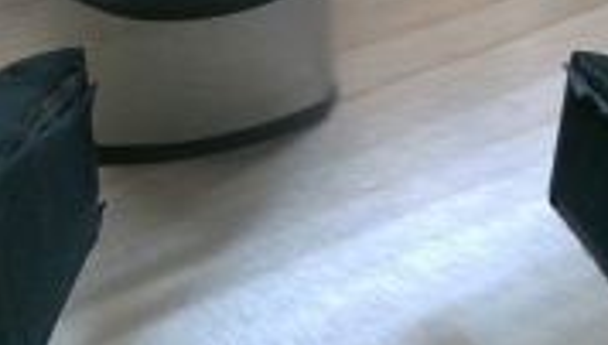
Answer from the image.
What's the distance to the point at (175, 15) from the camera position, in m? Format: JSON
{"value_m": 0.097}
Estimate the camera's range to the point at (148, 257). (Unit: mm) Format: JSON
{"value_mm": 126}
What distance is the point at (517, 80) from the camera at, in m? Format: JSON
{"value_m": 0.153}
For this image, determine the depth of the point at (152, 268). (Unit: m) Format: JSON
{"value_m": 0.125}
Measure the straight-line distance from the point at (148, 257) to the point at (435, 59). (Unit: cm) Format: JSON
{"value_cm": 7.1}
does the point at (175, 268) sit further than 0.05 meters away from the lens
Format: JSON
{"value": true}
